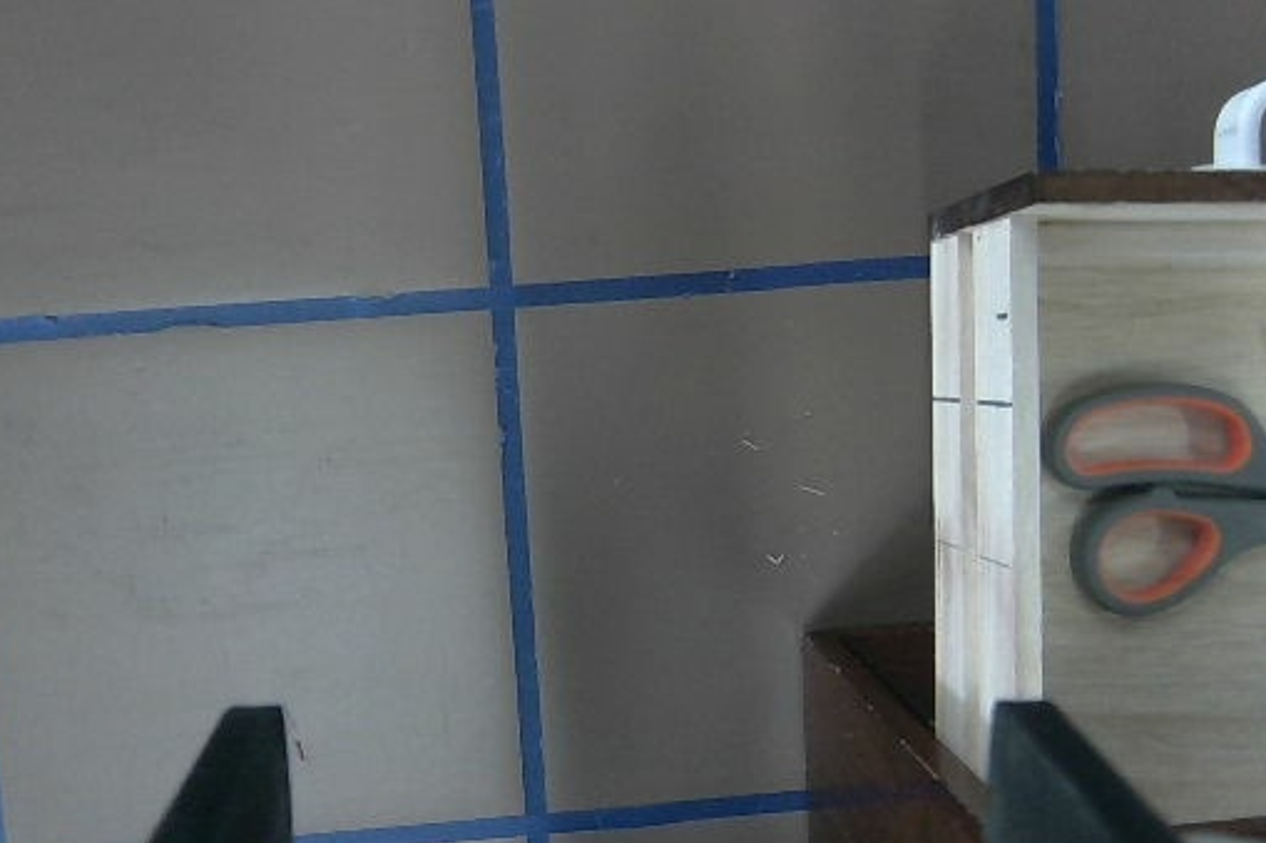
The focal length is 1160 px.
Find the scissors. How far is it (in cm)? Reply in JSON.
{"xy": [1195, 483], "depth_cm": 39.1}
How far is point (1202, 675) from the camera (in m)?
0.395
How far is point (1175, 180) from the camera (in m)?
0.326
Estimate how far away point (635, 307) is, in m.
0.498
